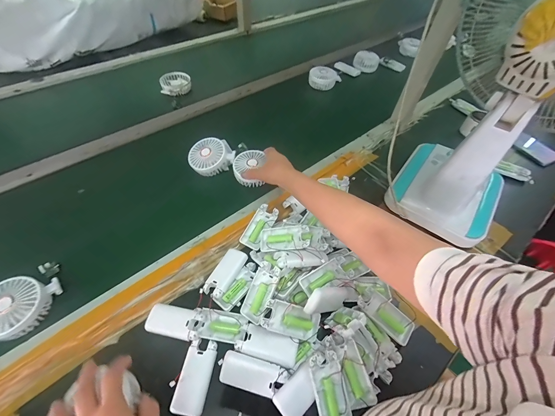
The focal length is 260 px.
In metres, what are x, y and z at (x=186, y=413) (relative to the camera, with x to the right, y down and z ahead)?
(-0.124, 0.282, 0.353)

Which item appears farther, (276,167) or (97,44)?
(97,44)

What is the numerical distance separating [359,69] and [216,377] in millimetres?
1052

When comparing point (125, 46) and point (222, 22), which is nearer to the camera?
point (125, 46)

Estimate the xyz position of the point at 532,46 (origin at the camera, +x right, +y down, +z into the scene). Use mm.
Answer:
(290, -184, 294)

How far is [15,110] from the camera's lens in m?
0.793

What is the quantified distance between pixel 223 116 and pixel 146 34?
1.669 ft

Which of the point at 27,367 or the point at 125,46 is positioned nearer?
the point at 27,367

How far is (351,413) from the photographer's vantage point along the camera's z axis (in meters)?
0.353

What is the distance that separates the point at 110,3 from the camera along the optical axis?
87.3 centimetres

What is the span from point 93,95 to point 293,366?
1.103m

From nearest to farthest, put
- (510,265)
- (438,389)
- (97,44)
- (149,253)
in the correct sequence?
1. (510,265)
2. (438,389)
3. (149,253)
4. (97,44)

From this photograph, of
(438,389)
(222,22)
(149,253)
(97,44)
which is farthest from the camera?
(222,22)

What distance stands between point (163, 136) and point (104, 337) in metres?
0.544

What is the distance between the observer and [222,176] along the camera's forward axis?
0.624 m

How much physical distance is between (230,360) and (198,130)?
66.5cm

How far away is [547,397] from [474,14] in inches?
21.67

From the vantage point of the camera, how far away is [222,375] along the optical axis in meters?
0.376

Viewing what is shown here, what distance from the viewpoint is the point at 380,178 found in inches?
25.04

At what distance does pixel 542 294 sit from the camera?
0.636 feet

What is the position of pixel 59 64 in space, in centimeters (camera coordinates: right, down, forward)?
(-73.3, -48.2, 87.0)

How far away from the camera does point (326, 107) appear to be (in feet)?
3.043

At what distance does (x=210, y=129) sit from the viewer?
84.3 cm
